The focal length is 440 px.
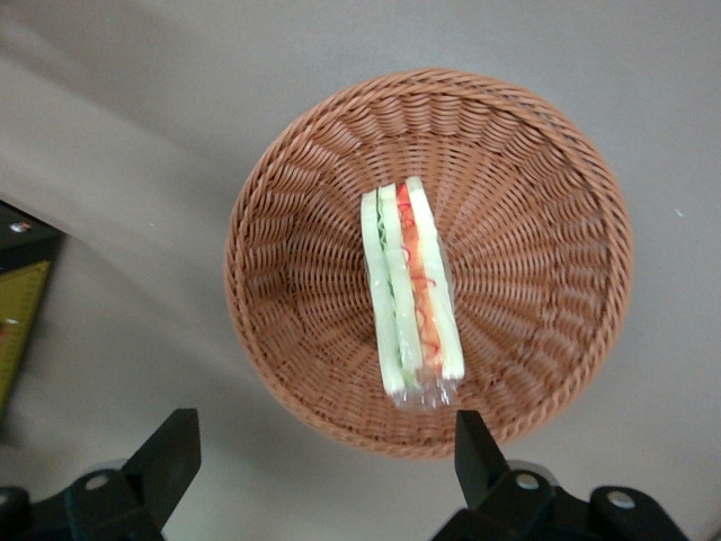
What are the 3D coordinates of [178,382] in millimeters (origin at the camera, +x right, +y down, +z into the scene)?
(-175, 100, 411)

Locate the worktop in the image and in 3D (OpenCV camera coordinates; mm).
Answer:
(136,135), at (-182, -113, 350)

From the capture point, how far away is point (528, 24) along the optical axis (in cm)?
31.2

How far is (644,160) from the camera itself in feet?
1.09

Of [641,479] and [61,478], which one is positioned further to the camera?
[61,478]

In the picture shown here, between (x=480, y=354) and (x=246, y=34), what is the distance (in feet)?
1.03

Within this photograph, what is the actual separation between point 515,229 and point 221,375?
0.29 m

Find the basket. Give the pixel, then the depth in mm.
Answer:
(530, 272), 349 mm

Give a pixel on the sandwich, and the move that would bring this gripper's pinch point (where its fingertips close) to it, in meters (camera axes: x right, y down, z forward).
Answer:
(411, 293), offset (0.043, -0.041, 0.115)

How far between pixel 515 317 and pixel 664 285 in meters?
0.13

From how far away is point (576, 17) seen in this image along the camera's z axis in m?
0.31

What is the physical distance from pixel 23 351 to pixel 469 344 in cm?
41.3

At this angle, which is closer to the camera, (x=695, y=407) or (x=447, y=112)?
(x=447, y=112)

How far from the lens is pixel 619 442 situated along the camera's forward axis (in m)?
0.40

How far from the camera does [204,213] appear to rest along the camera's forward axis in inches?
14.34

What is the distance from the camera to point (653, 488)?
41.2 centimetres

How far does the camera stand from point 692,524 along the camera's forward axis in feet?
1.38

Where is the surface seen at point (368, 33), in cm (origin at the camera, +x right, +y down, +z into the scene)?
(0.4, -17.8, 31.9)

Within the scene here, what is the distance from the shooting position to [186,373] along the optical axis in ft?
1.34

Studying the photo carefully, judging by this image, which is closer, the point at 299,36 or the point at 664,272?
the point at 299,36
